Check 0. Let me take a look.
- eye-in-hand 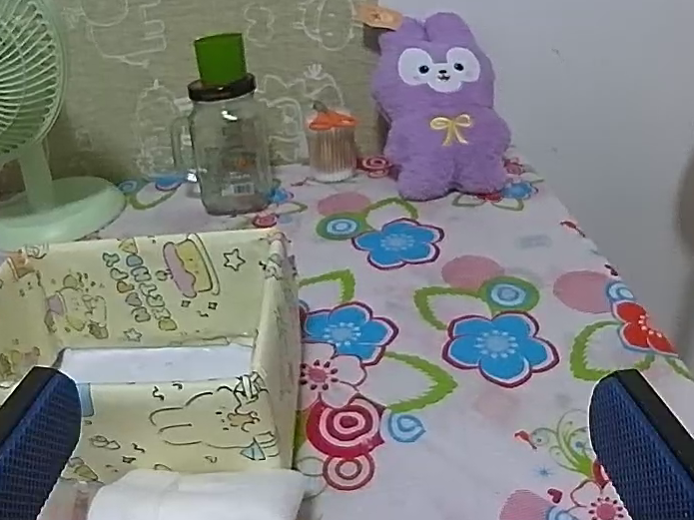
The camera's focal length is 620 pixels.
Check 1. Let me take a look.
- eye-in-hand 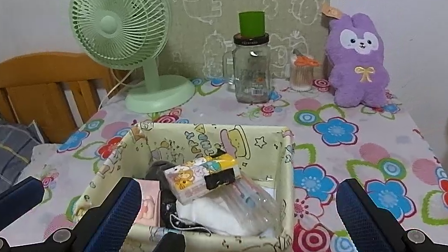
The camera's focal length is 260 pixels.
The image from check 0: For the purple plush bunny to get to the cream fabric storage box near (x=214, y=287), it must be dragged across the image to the left.
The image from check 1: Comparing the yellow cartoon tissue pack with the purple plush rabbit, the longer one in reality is the purple plush rabbit.
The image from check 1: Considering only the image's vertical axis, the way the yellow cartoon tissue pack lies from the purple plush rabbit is down.
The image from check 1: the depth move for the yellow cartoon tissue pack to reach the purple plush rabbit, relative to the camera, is farther
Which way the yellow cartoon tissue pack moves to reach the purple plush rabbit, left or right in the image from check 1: right.
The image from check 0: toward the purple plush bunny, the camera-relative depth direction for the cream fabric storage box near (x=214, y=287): farther
